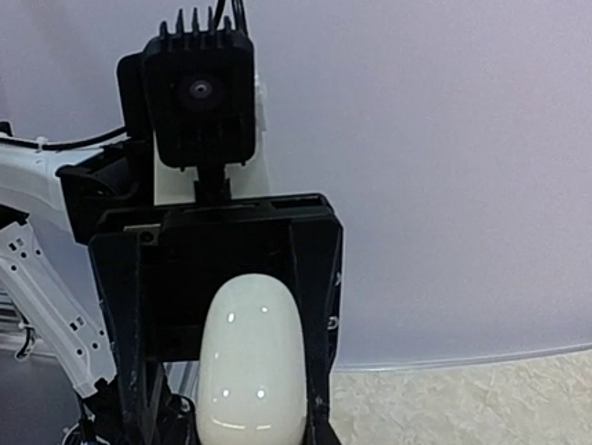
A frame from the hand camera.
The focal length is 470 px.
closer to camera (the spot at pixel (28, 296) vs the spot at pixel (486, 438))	The spot at pixel (28, 296)
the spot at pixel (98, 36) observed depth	50.3 cm
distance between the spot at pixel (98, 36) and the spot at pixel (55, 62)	7.0 cm
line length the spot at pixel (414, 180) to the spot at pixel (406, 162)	2.7 cm
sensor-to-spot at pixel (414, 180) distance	58.8 cm
